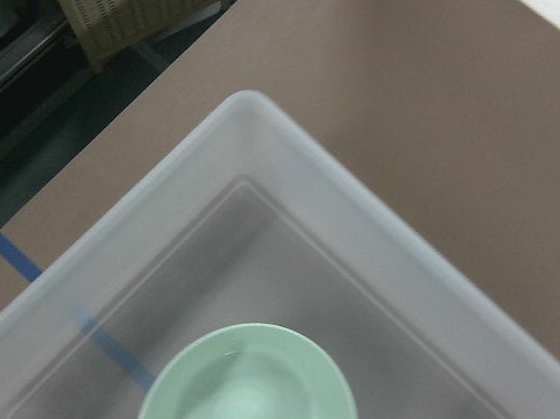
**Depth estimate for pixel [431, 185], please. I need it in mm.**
Around 367 millimetres.

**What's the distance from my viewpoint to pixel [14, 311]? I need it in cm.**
Around 23.0 centimetres.

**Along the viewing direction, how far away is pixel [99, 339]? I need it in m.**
Around 0.324 metres.

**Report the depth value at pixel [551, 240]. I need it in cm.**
Around 36.4 centimetres.

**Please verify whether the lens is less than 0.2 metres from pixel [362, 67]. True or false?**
False.

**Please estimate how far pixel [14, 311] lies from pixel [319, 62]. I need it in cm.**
Around 26.4 centimetres.

